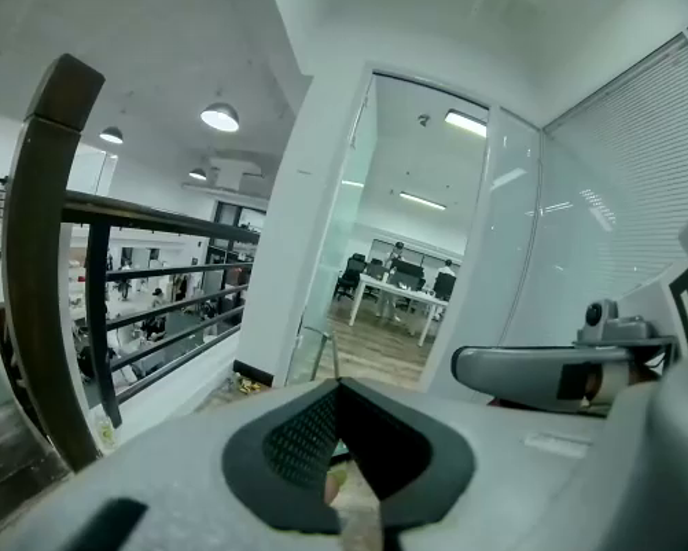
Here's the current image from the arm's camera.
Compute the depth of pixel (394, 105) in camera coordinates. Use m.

2.50

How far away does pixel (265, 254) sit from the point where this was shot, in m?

1.23

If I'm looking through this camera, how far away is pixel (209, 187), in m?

4.80

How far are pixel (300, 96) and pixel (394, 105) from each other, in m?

1.82

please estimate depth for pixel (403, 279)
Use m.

3.64

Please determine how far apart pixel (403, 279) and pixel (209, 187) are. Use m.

5.47

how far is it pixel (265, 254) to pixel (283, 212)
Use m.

0.29

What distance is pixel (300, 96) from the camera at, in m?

1.43

